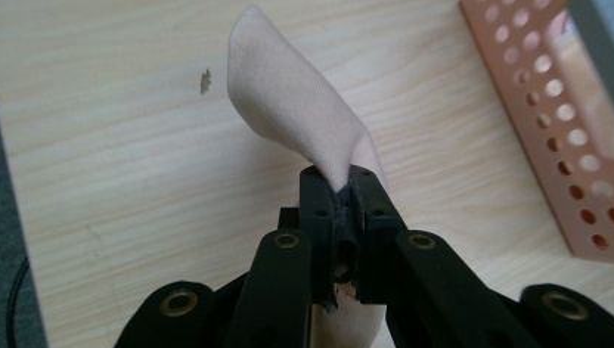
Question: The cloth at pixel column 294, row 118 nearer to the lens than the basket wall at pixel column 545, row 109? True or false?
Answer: true

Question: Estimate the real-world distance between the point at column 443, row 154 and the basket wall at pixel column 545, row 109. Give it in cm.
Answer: Looks like 6.0 cm.

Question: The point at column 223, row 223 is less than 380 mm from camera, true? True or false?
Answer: true

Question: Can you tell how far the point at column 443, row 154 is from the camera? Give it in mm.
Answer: It's 204 mm away.

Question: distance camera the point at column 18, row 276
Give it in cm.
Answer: About 70.5 cm from the camera.

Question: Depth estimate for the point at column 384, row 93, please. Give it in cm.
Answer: Somewhere near 20.6 cm.

